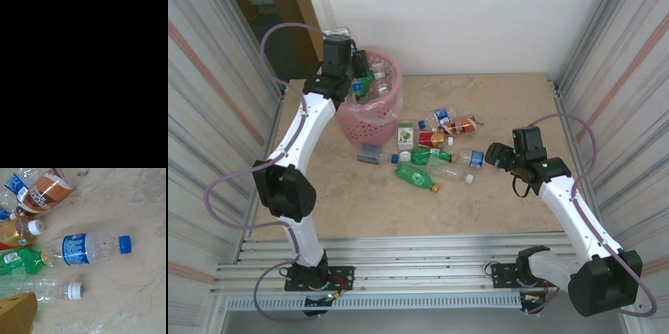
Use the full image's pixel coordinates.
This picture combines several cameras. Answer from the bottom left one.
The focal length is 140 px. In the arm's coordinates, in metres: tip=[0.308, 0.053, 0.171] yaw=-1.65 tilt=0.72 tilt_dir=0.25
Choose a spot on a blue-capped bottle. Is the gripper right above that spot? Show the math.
Blue-capped bottle: at (87, 249)
Where the gripper would land: (129, 286)
Error right in the picture: about -0.059 m
Error up in the picture: about 0.060 m
Picture right, in the arm's axes = (cos(yaw), sin(yaw)) = (cos(-1.65), sin(-1.65)) = (-0.079, -0.997)
Picture up, in the arm's axes = (-sin(yaw), cos(yaw)) = (0.997, -0.079)
Move = error right * picture right + error up * picture up = -0.059 * (-0.079, -0.997) + 0.060 * (0.997, -0.079) = (0.064, 0.054) m
New position = tip + move = (0.308, 0.053) + (0.064, 0.054) = (0.372, 0.107) m
Distance to move = sqrt(0.064^2 + 0.054^2) = 0.084 m
Lined up (within 0.02 m)? 0.084 >= 0.02, so no
